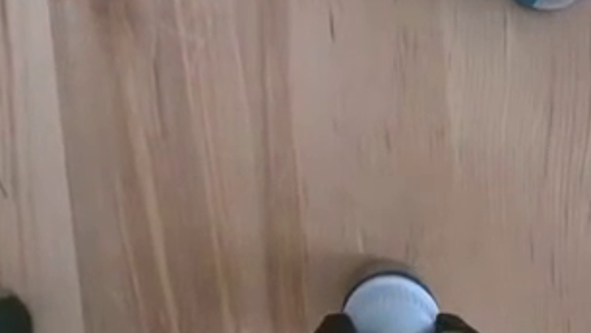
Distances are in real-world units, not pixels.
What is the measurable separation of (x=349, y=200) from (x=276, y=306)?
29mm

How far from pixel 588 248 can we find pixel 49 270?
0.122 meters

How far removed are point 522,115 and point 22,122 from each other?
113 millimetres

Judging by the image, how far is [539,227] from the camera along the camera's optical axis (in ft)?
0.439

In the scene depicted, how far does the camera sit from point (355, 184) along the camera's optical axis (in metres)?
0.139

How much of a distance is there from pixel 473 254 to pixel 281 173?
0.151 ft

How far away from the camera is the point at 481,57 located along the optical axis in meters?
0.137

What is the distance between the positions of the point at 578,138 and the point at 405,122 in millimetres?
38

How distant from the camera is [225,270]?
0.466ft

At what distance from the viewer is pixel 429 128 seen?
0.138m

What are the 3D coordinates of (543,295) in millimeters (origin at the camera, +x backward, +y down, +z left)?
(-133, 28, -55)

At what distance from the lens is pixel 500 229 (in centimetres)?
13.5

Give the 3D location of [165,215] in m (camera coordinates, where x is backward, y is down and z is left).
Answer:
(-0.144, 0.011, 0.029)

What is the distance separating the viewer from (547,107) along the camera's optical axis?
0.443 feet

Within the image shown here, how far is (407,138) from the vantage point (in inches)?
5.45

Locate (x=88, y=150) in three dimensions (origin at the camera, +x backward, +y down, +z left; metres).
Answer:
(-0.147, -0.003, 0.047)

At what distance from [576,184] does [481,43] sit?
0.037 metres

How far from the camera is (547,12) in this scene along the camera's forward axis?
5.36 inches
